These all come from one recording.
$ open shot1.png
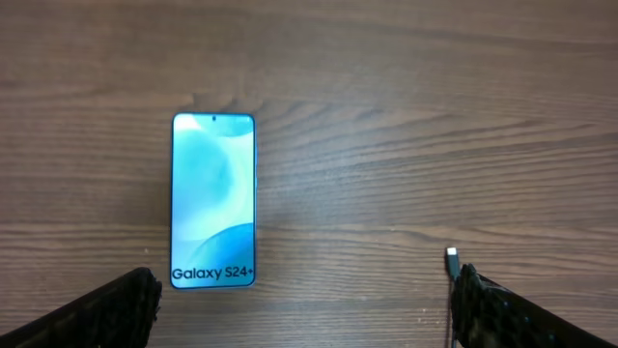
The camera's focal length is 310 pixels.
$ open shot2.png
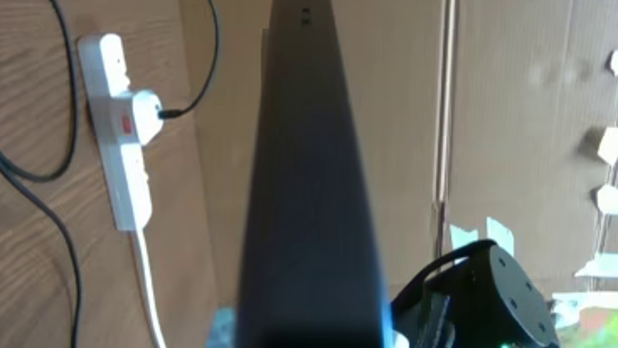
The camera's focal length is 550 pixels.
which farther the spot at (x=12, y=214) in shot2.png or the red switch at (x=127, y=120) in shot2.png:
The red switch at (x=127, y=120) in shot2.png
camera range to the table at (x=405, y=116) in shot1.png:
327 millimetres
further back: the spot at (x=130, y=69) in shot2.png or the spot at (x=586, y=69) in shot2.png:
The spot at (x=586, y=69) in shot2.png
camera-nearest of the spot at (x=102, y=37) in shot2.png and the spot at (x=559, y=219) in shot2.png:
The spot at (x=102, y=37) in shot2.png
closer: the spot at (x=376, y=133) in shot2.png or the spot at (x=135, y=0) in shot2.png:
The spot at (x=135, y=0) in shot2.png
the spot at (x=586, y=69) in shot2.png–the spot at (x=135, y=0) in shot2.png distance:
728 millimetres
